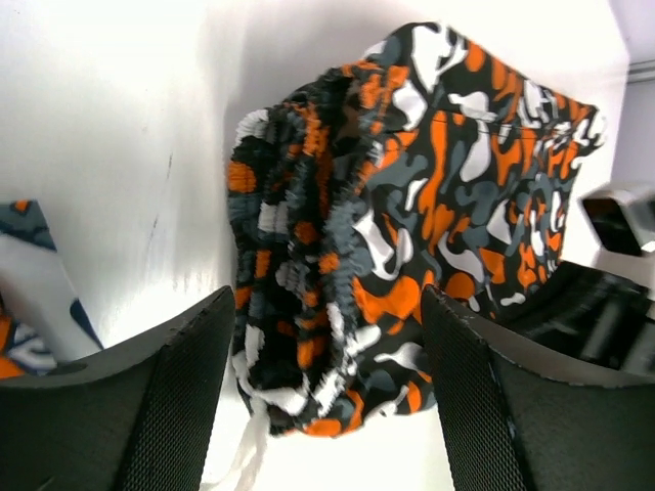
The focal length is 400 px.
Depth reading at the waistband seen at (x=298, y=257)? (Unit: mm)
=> Its depth is about 160 millimetres.
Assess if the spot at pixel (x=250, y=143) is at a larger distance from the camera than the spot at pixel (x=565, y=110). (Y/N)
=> N
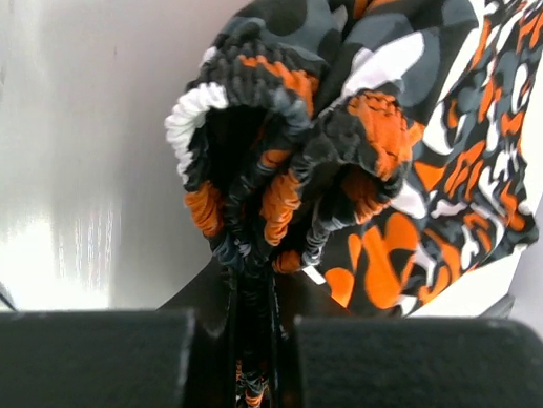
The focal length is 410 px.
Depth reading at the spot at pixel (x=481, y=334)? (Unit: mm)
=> Its depth is about 37 millimetres.
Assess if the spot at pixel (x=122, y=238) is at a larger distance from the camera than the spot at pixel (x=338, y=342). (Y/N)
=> Y
